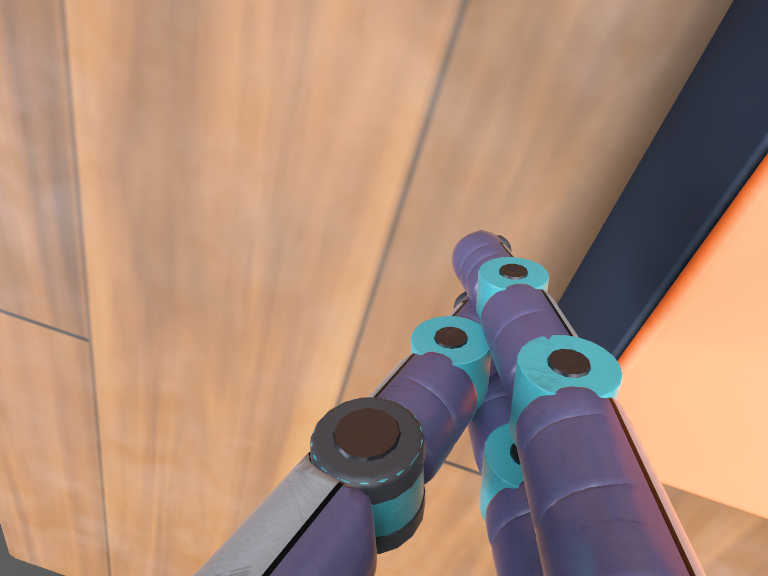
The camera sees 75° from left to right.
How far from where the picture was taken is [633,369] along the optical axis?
0.454 feet

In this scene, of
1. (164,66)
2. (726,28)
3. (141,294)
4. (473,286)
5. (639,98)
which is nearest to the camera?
(473,286)

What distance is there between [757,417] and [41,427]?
38.1 centimetres

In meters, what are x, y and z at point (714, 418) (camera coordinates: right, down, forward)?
(0.094, 0.037, 0.142)

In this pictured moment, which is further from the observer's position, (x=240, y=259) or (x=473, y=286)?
(x=240, y=259)

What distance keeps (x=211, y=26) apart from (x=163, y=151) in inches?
2.17

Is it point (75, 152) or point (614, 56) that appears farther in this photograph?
point (75, 152)

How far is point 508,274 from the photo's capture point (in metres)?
0.097

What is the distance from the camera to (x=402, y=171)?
0.192m

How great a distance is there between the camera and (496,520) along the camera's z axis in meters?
0.078

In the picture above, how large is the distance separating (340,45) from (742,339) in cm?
15.1

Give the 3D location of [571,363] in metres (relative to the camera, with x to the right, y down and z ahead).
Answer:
(0.028, 0.011, 0.074)

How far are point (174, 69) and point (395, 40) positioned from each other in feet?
0.277

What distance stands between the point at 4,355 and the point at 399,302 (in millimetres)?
243

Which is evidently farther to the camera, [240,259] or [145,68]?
[240,259]

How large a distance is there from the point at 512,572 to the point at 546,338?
0.034 metres

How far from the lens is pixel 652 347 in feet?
0.439

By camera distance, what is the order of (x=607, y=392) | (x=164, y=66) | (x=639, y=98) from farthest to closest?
1. (x=164, y=66)
2. (x=639, y=98)
3. (x=607, y=392)

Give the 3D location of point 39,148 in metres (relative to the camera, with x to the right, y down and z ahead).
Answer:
(-0.149, -0.060, 0.216)

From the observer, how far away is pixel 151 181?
0.704 ft

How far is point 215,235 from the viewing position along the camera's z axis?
0.223 m

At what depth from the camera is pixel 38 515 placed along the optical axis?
1.279 feet

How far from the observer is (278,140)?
0.638 feet
